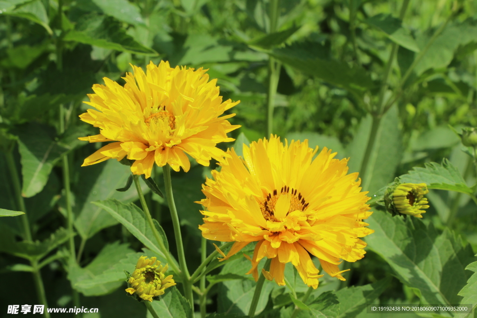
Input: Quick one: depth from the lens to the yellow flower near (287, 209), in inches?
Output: 10.2in.
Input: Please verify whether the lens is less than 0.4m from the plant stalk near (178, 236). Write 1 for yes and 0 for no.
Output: 1
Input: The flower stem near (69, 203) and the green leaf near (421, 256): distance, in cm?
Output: 22.7cm.
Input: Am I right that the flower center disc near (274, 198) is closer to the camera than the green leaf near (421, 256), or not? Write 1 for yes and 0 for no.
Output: 1
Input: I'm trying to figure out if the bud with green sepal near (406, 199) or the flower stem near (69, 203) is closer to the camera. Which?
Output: The bud with green sepal.
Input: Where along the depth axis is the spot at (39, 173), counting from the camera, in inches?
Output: 14.1in.
